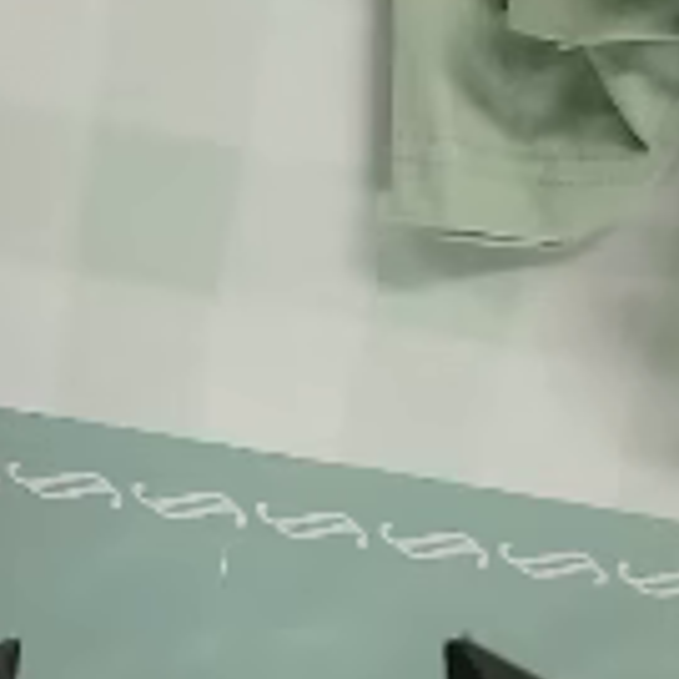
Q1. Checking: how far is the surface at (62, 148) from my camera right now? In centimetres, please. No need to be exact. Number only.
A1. 30

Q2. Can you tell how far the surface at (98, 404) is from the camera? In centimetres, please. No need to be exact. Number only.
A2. 31

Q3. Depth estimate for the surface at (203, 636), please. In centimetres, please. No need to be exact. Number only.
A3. 33

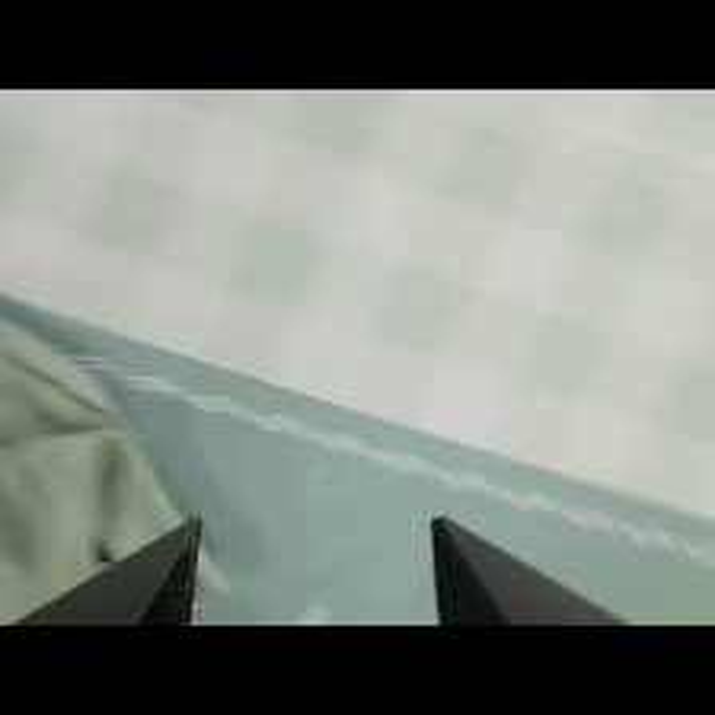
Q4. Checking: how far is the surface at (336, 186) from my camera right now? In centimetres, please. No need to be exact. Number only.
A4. 37

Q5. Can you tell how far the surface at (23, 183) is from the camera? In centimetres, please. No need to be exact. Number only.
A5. 36

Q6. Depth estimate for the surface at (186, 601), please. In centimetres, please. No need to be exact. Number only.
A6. 18

